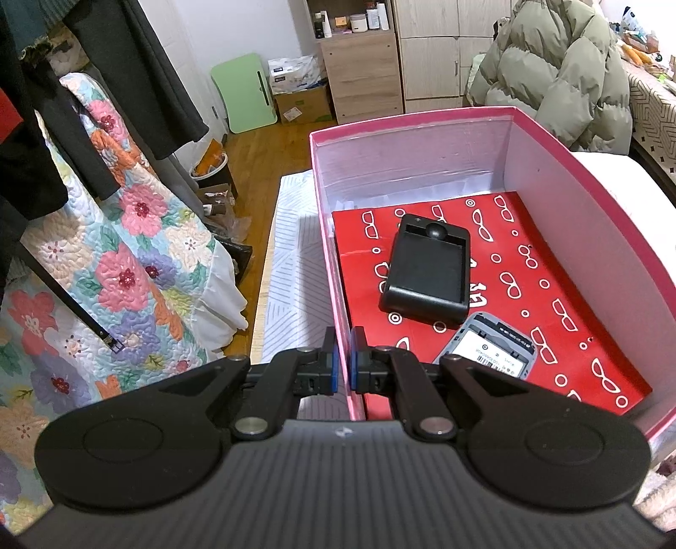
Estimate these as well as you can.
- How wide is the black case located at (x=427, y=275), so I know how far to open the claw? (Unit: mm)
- 61 mm.
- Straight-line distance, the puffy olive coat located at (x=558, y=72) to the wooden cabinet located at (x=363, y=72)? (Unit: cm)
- 128.1 cm.
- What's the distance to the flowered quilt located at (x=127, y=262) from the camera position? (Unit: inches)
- 23.1 in.
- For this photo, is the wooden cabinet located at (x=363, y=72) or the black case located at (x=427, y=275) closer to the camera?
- The black case.
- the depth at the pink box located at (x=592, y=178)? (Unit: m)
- 0.169 m.
